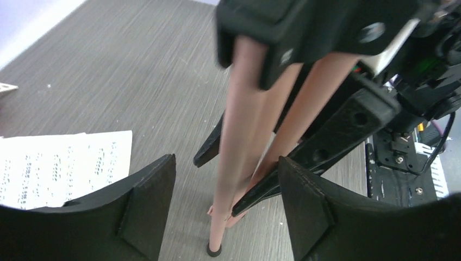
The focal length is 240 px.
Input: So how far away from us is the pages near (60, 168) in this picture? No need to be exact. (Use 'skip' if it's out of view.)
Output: about 0.35 m
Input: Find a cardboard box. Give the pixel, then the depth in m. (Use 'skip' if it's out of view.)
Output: skip
